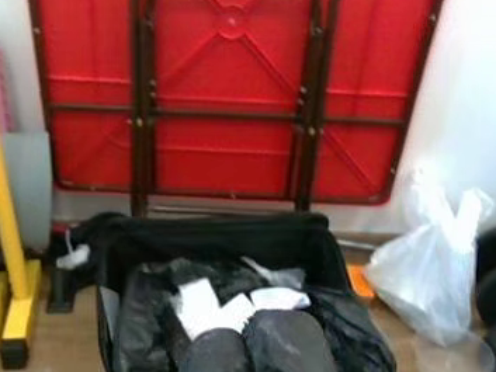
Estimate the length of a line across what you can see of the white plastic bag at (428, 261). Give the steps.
True size ≈ 30.9 cm
Endpoints: (410, 324), (447, 200)
Size in the image = √((447 − 410)² + (324 − 200)²) = 129 px
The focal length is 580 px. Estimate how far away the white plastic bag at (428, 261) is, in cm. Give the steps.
Distance = focal length × true size / size in the image = 580 × 30.9 / 129 = 138.9 cm
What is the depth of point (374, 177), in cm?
142.0
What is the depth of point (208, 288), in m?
1.140
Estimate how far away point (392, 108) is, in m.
1.320
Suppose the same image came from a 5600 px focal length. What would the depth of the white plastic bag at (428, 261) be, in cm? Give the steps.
Distance = focal length × true size / size in the image = 5600 × 30.9 / 129 = 1341.4 cm
